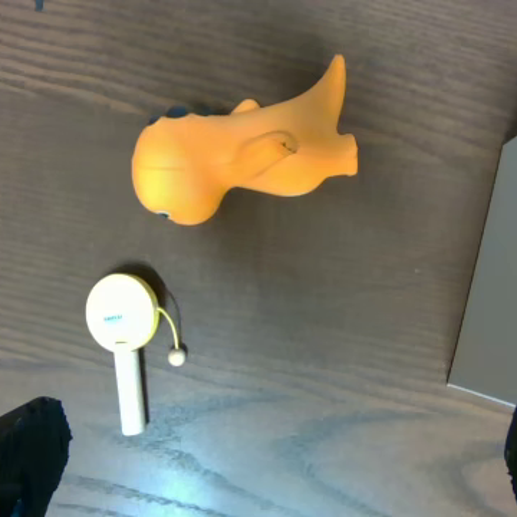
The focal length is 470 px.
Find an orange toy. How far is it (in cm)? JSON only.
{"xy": [269, 150], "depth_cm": 26.0}
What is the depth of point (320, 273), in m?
0.330
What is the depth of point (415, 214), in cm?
34.1
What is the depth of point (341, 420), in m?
0.318
